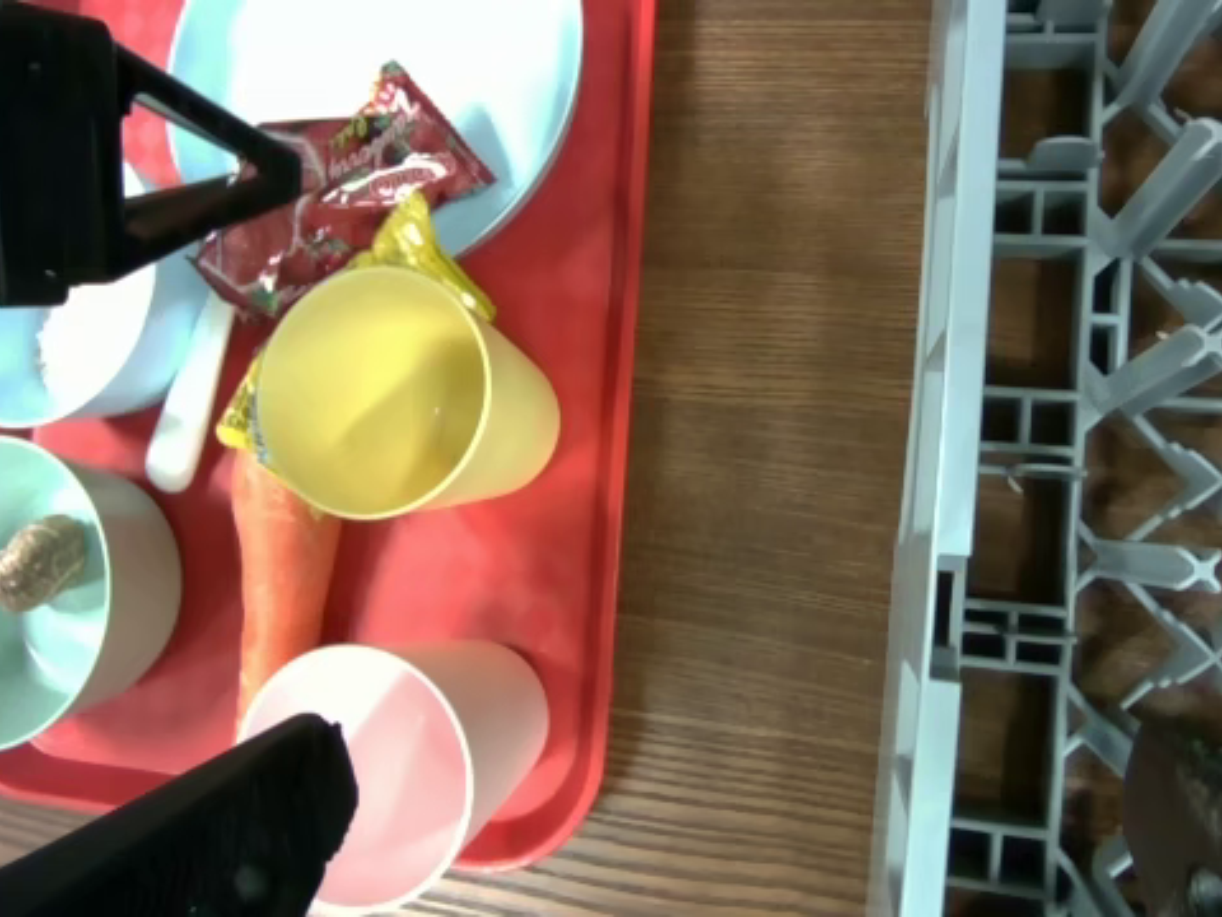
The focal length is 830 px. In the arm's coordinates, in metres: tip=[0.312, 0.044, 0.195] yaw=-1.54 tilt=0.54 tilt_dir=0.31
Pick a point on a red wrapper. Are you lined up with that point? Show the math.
Red wrapper: pixel (388, 154)
Where the gripper would land: (822, 607)
Error right in the image ≈ -0.159 m
Error up in the image ≈ 0.165 m
Image right, in the arm's axes = (cos(yaw), sin(yaw)) = (cos(-1.54), sin(-1.54)) = (0.031, -1.000)
Image up, in the arm's axes = (-sin(yaw), cos(yaw)) = (1.000, 0.031)
Move = error right · image right + error up · image up = -0.159 · (0.031, -1.000) + 0.165 · (1.000, 0.031) = (0.160, 0.164) m
New position = tip + move = (0.312, 0.044) + (0.160, 0.164) = (0.472, 0.208) m
Distance to move = √(0.160² + 0.164²) = 0.229 m
Lined up (within 0.02 m)? 0.229 ≥ 0.02, so no
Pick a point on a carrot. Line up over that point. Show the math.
Carrot: pixel (286, 533)
Where the gripper would land: (822, 607)
Error right in the image ≈ -0.193 m
Error up in the image ≈ 0.023 m
Image right, in the arm's axes = (cos(yaw), sin(yaw)) = (cos(-1.54), sin(-1.54)) = (0.031, -1.000)
Image up, in the arm's axes = (-sin(yaw), cos(yaw)) = (1.000, 0.031)
Move = error right · image right + error up · image up = -0.193 · (0.031, -1.000) + 0.023 · (1.000, 0.031) = (0.017, 0.194) m
New position = tip + move = (0.312, 0.044) + (0.017, 0.194) = (0.329, 0.238) m
Distance to move = √(0.017² + 0.194²) = 0.195 m
Lined up before moving (within 0.02 m)? 0.195 ≥ 0.02, so no
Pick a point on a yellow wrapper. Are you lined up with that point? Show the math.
Yellow wrapper: pixel (406, 245)
Where the gripper would land: (822, 607)
Error right in the image ≈ -0.145 m
Error up in the image ≈ 0.126 m
Image right, in the arm's axes = (cos(yaw), sin(yaw)) = (cos(-1.54), sin(-1.54)) = (0.031, -1.000)
Image up, in the arm's axes = (-sin(yaw), cos(yaw)) = (1.000, 0.031)
Move = error right · image right + error up · image up = -0.145 · (0.031, -1.000) + 0.126 · (1.000, 0.031) = (0.122, 0.149) m
New position = tip + move = (0.312, 0.044) + (0.122, 0.149) = (0.434, 0.193) m
Distance to move = √(0.122² + 0.149²) = 0.193 m
Lined up (within 0.02 m)? 0.193 ≥ 0.02, so no
